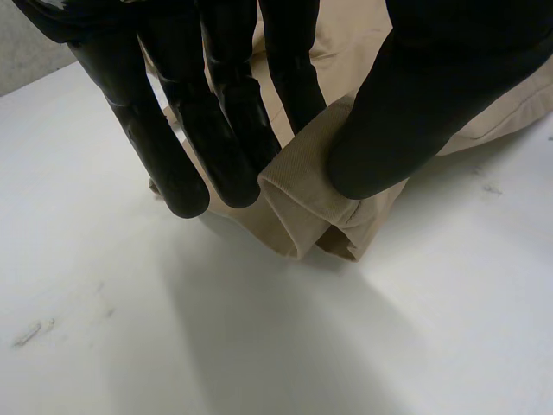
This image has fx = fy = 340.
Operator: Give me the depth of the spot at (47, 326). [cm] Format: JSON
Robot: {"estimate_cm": 20.3}
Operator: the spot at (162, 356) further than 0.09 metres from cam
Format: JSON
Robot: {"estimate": true}
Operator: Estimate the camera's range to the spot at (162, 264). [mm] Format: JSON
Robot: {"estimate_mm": 216}
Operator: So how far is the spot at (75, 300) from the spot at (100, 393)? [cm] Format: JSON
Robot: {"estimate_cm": 6.8}
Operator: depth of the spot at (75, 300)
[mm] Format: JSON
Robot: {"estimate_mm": 212}
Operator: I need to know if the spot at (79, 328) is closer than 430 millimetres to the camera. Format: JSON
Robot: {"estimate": true}
